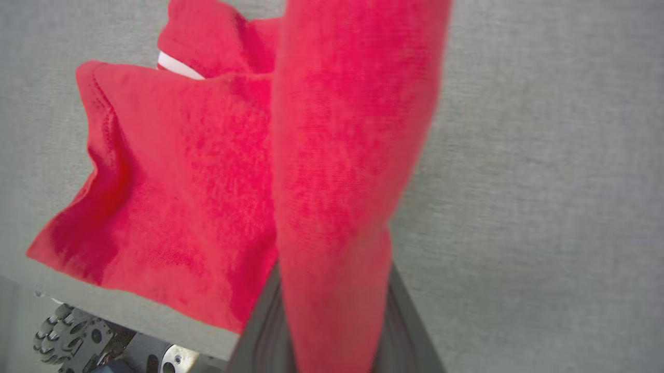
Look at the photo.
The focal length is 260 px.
nearest pick (the spot at (552, 104), the spot at (64, 19)): spot at (552, 104)
direct distance the garment at pixel (171, 170)–the spot at (549, 112) (cm): 20.2
distance from camera to the spot at (233, 82) (cm): 12.0
distance from camera to the garment at pixel (171, 170) (cm): 13.1
camera depth of the spot at (191, 336) (cm): 18.0
which nearer the spot at (57, 142) vs the spot at (236, 155): spot at (236, 155)
the spot at (64, 19) → the spot at (57, 142) length (cm): 10.3
